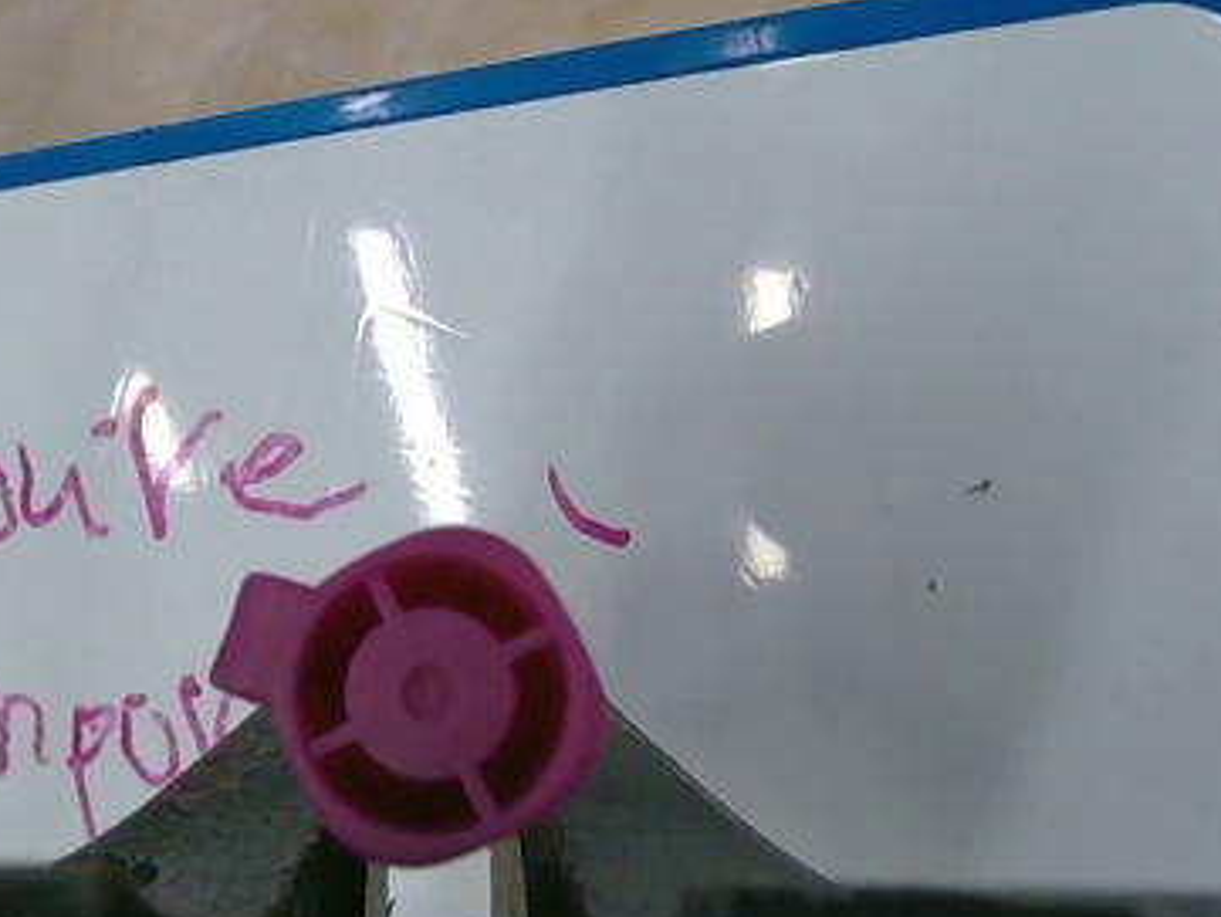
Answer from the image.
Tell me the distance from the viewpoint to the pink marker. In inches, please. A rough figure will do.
3 in
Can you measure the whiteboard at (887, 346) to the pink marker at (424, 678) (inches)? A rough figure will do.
5 in
